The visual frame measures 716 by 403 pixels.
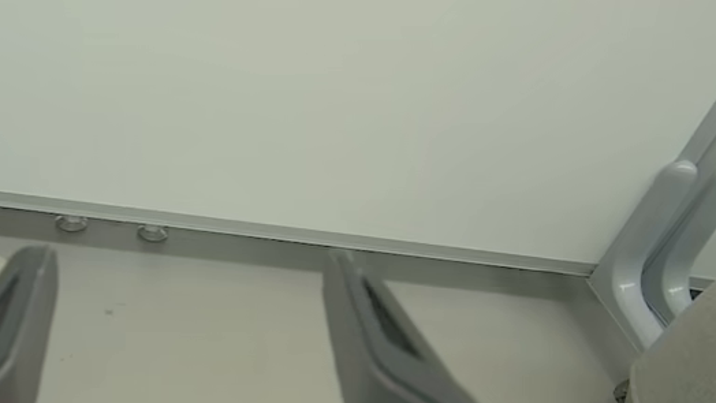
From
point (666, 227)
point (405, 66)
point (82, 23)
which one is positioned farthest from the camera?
point (666, 227)

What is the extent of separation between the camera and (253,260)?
2.889 feet

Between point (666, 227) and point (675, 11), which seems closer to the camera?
point (675, 11)

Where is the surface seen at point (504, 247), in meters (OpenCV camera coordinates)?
(0.179, 0.060, 0.903)

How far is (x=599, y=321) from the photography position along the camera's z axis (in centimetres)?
98.8

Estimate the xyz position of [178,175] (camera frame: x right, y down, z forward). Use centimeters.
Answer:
(-20.0, -3.3, 74.2)

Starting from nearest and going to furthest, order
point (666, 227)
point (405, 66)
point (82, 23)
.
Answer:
point (82, 23)
point (405, 66)
point (666, 227)

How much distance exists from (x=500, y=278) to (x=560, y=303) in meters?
0.08

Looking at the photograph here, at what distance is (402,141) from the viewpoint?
2.571 ft

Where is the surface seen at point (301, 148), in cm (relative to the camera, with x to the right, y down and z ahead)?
(-6.2, -6.0, 75.8)

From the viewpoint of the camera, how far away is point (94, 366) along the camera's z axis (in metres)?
0.65

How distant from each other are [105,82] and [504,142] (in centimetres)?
44.4

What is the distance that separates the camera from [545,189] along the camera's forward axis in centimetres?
86.3

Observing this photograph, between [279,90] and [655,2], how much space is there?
0.37 meters

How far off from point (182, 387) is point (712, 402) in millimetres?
468

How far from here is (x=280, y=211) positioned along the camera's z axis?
80.1 centimetres

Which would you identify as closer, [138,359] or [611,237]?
[138,359]

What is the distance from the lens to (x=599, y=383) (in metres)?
0.88

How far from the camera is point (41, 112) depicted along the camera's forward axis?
0.66 m

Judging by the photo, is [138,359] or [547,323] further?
[547,323]

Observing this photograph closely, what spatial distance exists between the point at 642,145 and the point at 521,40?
0.21m

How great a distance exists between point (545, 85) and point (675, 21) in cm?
13.1

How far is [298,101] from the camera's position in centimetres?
72.8
